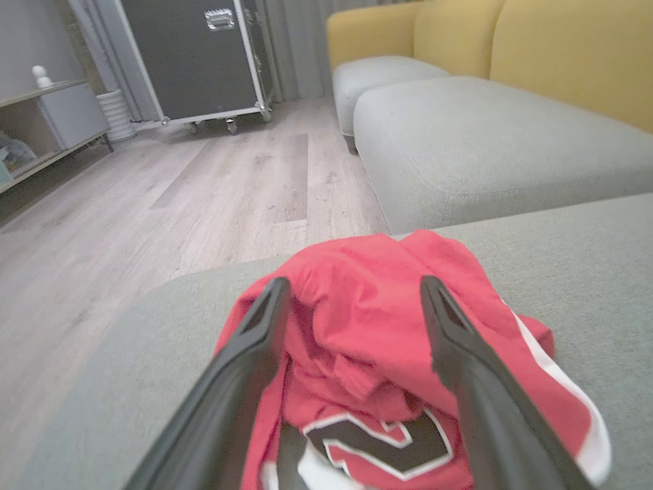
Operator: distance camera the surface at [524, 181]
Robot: Around 2 feet.
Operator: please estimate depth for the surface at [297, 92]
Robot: It's 11 feet away.
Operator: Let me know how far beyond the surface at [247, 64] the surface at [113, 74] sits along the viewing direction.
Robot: That's about 3 feet.
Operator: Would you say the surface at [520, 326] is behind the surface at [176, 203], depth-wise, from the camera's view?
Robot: No.
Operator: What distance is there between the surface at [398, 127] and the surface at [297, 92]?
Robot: They're about 9 feet apart.
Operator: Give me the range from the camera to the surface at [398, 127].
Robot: 3 feet.
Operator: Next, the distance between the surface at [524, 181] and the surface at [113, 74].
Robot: About 12 feet apart.
